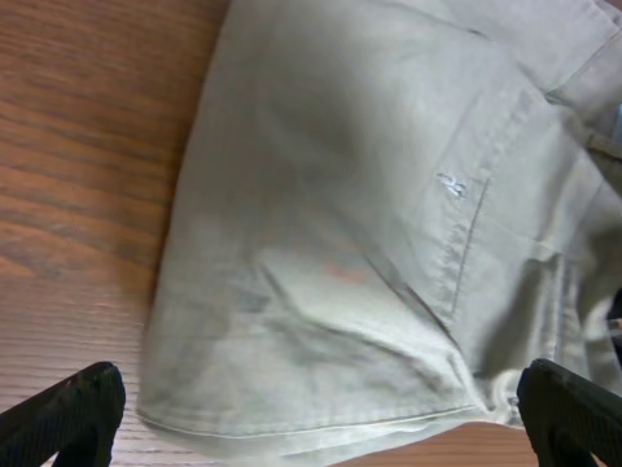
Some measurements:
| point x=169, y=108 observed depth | 21.4 centimetres |
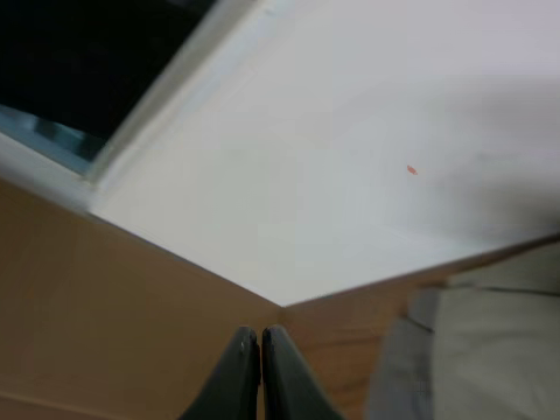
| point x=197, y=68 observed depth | 32.2 centimetres |
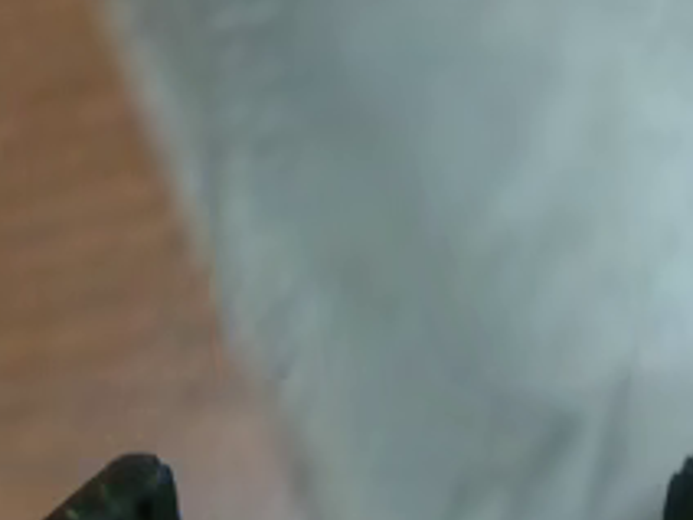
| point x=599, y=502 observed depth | 27.0 centimetres |
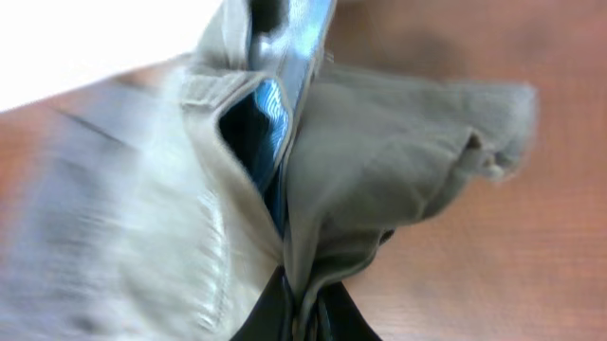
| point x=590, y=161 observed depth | 21.5 centimetres |
